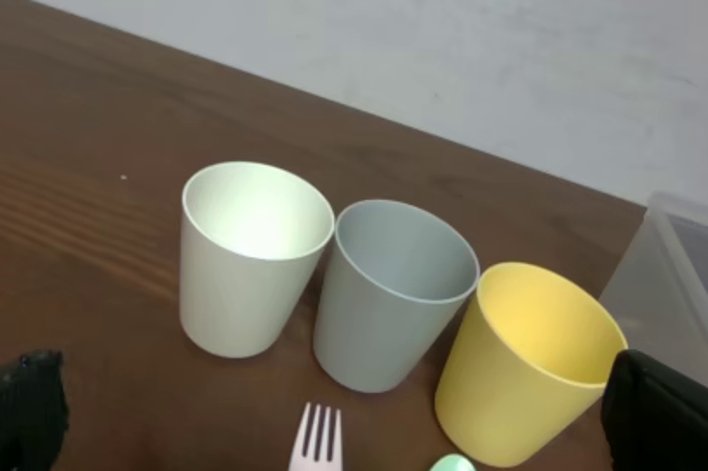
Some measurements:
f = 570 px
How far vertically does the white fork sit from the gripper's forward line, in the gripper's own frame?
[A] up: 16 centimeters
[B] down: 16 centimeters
B
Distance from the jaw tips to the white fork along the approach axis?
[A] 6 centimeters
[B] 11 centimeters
B
